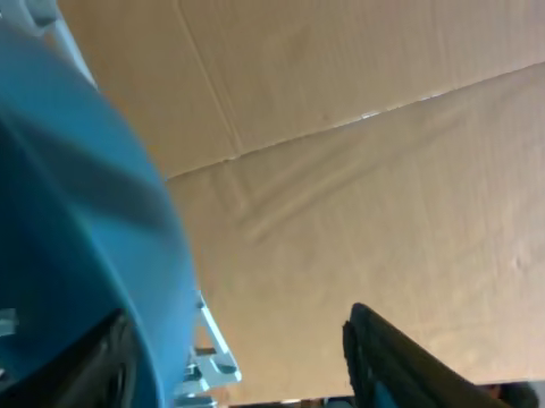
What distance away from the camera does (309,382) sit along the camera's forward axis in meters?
0.558

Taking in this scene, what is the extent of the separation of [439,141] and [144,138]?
306 millimetres

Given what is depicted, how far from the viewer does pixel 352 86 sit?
0.361 m

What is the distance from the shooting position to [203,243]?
45.3cm

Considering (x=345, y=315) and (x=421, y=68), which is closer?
(x=421, y=68)

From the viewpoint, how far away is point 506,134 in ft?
1.215

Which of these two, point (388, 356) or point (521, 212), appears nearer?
point (388, 356)

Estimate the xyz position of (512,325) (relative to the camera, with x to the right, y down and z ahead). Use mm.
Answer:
(287, 147, 474)

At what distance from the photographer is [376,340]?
80 millimetres

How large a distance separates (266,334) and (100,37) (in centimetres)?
41.9

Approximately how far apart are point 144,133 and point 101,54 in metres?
0.089

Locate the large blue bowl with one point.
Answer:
(23, 170)

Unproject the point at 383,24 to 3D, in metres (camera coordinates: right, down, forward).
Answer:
(0.097, -0.159, 0.335)

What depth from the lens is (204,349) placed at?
1.322 ft

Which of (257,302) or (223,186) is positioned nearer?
(223,186)

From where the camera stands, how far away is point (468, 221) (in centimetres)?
41.3

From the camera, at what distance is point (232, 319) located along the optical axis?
19.91 inches

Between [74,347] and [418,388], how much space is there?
60mm
